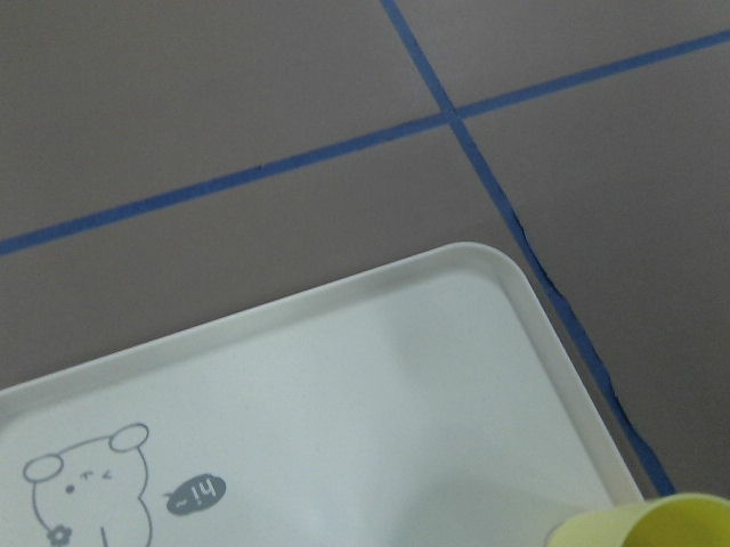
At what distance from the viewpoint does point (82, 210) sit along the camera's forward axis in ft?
1.022

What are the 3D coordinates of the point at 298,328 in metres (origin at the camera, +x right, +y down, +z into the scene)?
(-0.037, 0.029, 0.294)

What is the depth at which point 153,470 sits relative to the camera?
10.26 inches

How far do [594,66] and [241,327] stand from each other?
0.310 m

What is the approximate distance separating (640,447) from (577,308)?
3.21 inches

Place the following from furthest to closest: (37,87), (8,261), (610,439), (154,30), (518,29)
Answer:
1. (518,29)
2. (154,30)
3. (37,87)
4. (8,261)
5. (610,439)

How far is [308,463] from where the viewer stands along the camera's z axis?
26.8 centimetres

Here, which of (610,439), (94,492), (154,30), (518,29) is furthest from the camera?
(518,29)

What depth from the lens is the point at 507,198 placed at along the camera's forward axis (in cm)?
33.6

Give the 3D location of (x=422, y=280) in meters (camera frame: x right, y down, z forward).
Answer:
(0.033, 0.002, 0.309)

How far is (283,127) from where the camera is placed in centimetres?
34.4

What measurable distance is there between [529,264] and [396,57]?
174 millimetres

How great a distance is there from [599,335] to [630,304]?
30 millimetres

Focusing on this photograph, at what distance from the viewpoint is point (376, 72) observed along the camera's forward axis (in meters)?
0.367

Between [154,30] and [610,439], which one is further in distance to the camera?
[154,30]

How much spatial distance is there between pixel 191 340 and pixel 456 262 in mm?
156

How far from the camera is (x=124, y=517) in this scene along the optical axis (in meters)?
0.252

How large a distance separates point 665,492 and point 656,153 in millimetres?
217

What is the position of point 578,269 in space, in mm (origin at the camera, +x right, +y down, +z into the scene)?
(129, -4, 321)

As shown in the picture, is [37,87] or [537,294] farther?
[37,87]

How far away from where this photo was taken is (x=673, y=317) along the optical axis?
1.030 ft

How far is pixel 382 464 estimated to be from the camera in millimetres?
271
